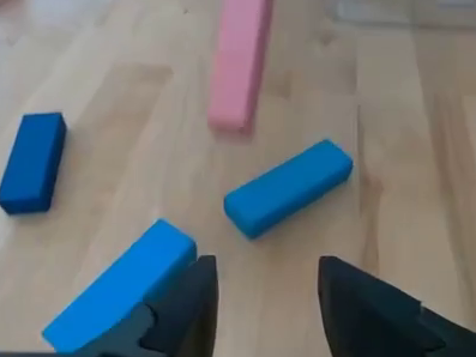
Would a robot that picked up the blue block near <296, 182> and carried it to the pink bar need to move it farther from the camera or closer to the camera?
Closer
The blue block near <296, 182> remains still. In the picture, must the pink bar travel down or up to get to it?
Down
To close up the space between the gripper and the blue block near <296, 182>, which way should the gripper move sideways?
Right
